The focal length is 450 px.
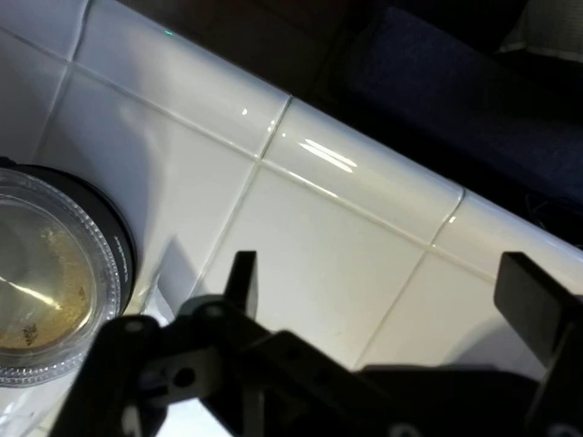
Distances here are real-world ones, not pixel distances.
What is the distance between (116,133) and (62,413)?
29.2 centimetres

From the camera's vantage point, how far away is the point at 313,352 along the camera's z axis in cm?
9.2

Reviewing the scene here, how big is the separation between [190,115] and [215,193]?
6.2cm

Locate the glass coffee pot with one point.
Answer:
(16,267)

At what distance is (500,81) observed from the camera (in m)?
0.63

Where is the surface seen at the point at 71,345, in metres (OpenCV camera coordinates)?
(-0.157, 0.091, 0.320)

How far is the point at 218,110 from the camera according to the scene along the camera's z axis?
1.095 feet

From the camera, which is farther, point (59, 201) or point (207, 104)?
point (207, 104)

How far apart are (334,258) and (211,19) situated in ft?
3.44

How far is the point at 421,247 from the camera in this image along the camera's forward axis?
35.8cm

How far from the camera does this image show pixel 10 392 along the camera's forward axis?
0.40m

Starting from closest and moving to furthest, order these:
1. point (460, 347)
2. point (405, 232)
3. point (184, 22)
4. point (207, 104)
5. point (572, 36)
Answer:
1. point (207, 104)
2. point (405, 232)
3. point (460, 347)
4. point (572, 36)
5. point (184, 22)

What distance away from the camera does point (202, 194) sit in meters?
0.35

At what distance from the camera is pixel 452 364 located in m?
0.39

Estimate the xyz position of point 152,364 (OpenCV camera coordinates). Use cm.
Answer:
(-3.1, 3.3, 10.0)

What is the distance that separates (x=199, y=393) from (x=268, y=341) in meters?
0.03

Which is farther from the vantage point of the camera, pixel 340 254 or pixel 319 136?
pixel 340 254

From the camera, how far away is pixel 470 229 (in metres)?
0.35
